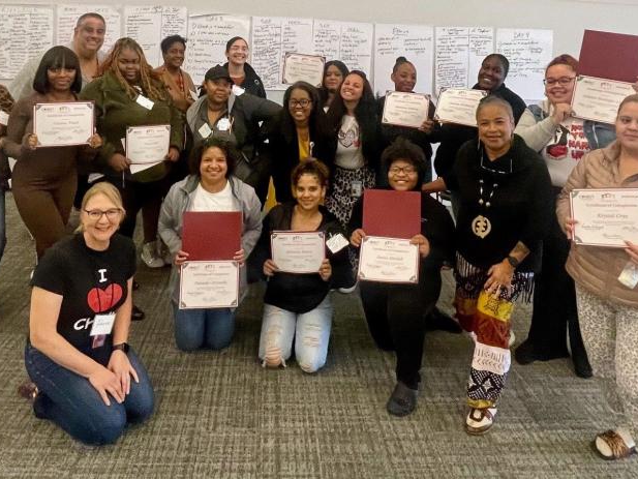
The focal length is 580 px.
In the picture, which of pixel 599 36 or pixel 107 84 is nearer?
pixel 599 36

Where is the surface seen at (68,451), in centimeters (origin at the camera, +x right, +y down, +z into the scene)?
(-100, 85, 229)

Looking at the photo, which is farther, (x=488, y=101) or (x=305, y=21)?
(x=305, y=21)

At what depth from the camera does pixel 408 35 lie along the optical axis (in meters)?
6.07

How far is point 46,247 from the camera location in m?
3.31

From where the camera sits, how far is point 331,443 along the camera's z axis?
7.98ft

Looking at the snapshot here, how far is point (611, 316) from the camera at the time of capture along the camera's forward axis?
225 cm

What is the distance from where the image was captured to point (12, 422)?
2.45 meters

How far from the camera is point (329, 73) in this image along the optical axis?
3.95m

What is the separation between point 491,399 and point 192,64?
4.63 m

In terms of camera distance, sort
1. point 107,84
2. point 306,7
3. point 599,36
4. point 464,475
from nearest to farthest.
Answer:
point 464,475
point 599,36
point 107,84
point 306,7

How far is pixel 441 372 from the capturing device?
10.1ft

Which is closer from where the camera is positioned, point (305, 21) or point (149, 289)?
point (149, 289)

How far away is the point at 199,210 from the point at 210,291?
0.46 m

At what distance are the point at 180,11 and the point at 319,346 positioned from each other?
13.8ft

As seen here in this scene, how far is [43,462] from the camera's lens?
2.22 meters

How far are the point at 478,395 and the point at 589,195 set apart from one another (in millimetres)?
977

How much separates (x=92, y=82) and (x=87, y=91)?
9 centimetres

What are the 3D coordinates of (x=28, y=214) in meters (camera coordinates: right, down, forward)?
(-1.64, -0.14, 3.21)

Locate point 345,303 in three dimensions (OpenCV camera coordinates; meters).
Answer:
(0.18, 0.44, 3.97)

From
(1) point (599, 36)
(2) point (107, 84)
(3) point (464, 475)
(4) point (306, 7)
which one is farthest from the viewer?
(4) point (306, 7)

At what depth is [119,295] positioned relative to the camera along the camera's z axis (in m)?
2.43

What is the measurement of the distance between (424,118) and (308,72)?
134cm
